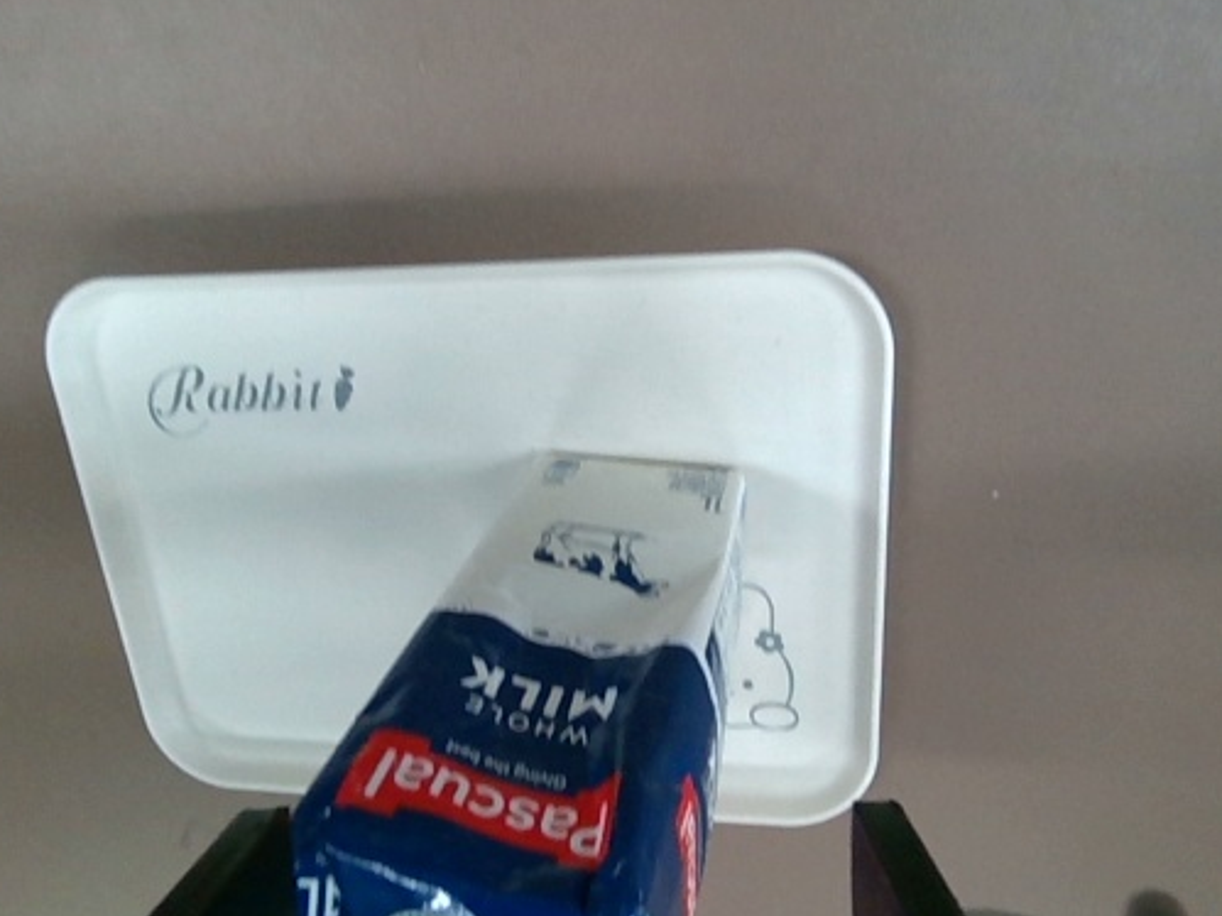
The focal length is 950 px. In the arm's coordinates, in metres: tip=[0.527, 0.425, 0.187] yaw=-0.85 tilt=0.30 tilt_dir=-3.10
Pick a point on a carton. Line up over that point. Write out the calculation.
Carton: pixel (544, 765)
Spot straight below the gripper: (662, 570)
Offset right in the picture ≈ -0.012 m
Offset up in the picture ≈ -0.009 m
Picture right, in the arm's axes = (cos(yaw), sin(yaw)) = (cos(-0.85), sin(-0.85)) = (0.660, -0.751)
Picture up, in the arm's axes = (-sin(yaw), cos(yaw)) = (0.751, 0.660)
Move = offset right * picture right + offset up * picture up = -0.012 * (0.660, -0.751) + (-0.009) * (0.751, 0.660) = (-0.015, 0.003) m
Goal = tip + move = (0.527, 0.425) + (-0.015, 0.003) = (0.512, 0.428) m
Distance to move = sqrt((-0.015)^2 + 0.003^2) = 0.015 m
Already lined up (within 0.02 m)? 0.015 < 0.02, so yes
